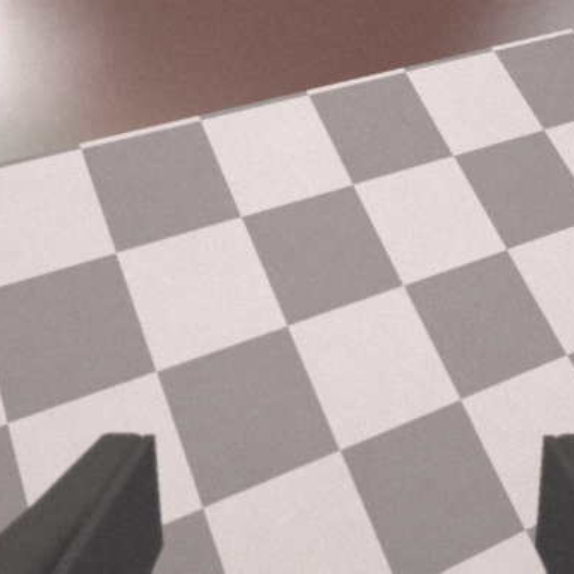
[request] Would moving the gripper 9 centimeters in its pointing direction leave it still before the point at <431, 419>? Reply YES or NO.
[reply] NO.
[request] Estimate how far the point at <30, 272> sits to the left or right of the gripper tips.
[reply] 8.5 centimeters to the left.
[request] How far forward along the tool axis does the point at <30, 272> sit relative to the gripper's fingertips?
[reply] 7.1 centimeters.
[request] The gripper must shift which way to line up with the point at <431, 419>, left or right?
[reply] Right.
